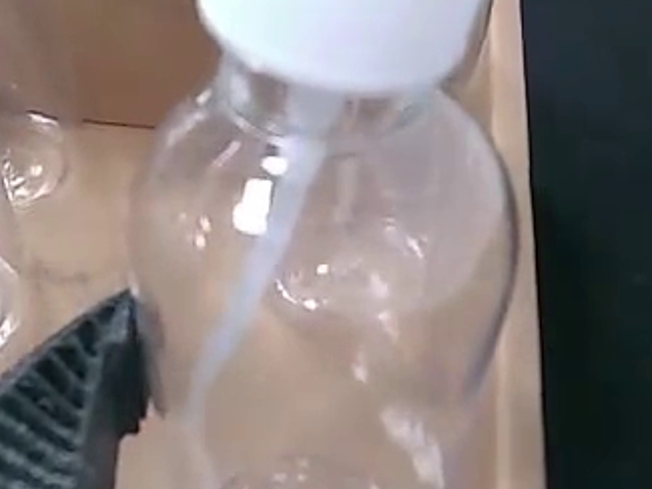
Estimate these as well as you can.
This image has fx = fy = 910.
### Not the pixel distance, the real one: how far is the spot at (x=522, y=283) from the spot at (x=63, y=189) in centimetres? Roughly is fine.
12 centimeters.

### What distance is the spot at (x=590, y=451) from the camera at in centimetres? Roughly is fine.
18 centimeters.

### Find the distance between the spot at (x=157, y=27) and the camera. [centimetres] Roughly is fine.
22 centimeters.

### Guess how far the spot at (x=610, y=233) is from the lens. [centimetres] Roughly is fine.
22 centimeters.

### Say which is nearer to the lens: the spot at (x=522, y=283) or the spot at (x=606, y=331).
The spot at (x=522, y=283).

